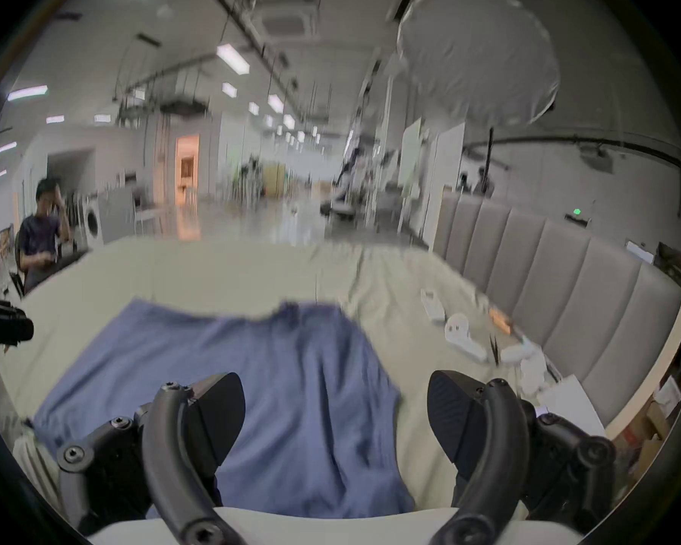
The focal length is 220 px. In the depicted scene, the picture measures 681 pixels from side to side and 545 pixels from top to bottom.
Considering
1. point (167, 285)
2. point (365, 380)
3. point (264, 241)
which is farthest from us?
point (264, 241)

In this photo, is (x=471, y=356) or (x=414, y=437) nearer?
(x=414, y=437)

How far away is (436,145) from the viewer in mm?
2850

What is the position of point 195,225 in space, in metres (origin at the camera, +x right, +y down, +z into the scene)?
(-2.819, -0.925, 3.532)

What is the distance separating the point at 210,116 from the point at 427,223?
7.238 m

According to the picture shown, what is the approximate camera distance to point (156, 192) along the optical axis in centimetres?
503.6

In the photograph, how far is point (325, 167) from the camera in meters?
6.501

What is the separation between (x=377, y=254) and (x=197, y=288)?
761 mm

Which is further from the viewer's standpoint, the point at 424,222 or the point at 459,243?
the point at 424,222

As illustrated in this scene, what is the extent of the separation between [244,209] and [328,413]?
18.521 ft

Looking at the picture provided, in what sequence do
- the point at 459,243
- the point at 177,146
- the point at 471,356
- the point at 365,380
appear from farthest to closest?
the point at 177,146 > the point at 459,243 > the point at 471,356 > the point at 365,380

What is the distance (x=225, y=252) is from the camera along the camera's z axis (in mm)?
853

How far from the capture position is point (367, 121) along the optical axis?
5.860 meters

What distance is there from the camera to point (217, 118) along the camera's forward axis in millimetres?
5008

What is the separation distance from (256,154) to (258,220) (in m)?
3.771

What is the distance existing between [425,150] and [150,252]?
418.5 centimetres

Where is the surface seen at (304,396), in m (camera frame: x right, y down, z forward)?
(-0.058, 0.203, 0.313)

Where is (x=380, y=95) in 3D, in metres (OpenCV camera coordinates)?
(1.264, -5.519, 5.216)

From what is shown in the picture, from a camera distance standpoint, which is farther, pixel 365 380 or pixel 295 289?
pixel 295 289

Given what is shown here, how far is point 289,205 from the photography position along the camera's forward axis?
574.3cm

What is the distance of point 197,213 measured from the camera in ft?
14.865

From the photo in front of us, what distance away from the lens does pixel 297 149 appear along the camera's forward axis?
626.8 centimetres

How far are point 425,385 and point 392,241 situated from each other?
3.111 metres
